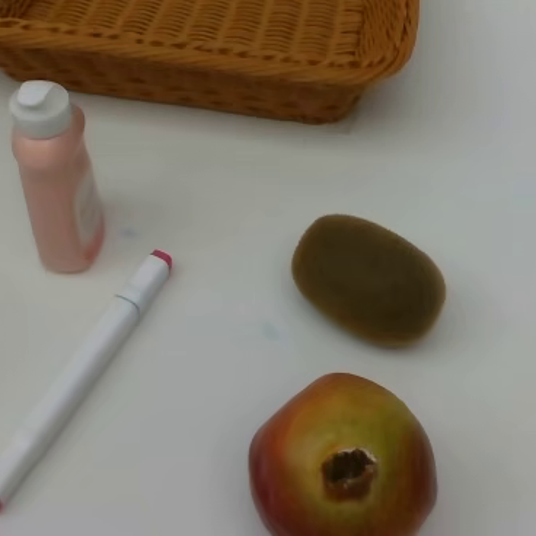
Query: Horizontally speaking, is the pomegranate at (x=344, y=459) right of the tool tip? Return a boolean.
Result: true
Query: would 32 centimeters of forward travel leave the gripper short of the pomegranate at (x=344, y=459)
Return a boolean.
Result: false
